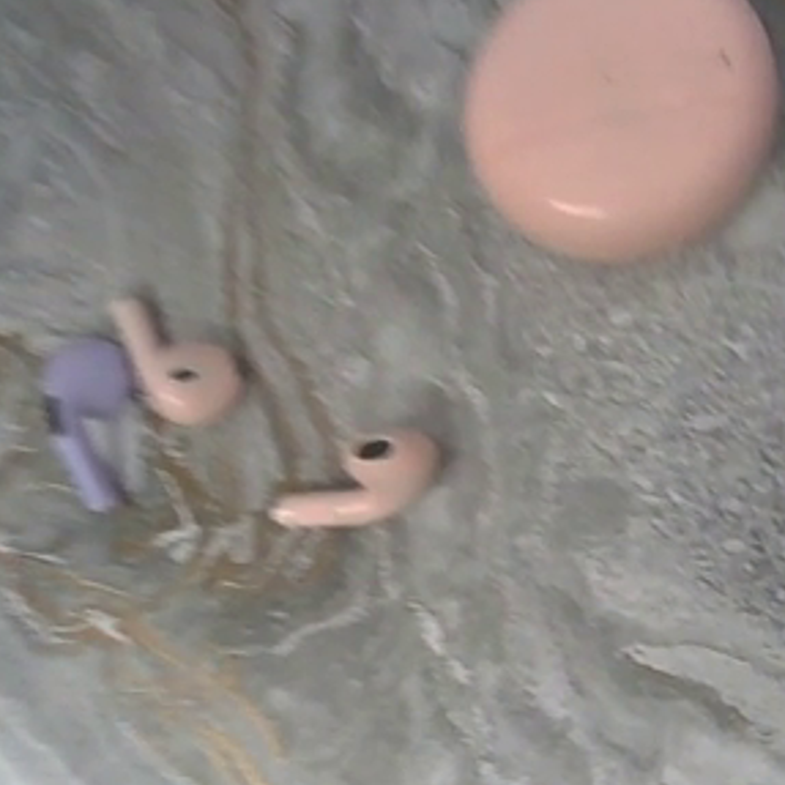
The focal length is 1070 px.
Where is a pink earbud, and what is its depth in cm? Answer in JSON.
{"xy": [395, 466], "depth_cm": 17.8}
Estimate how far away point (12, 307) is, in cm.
22.0
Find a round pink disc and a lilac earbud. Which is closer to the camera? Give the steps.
Round pink disc: at (624, 88), depth ≈ 16.3 cm
Lilac earbud: at (88, 381), depth ≈ 20.1 cm
Depths: 16.3 < 20.1
Closer: round pink disc
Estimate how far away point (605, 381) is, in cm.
18.1
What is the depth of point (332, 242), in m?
0.199
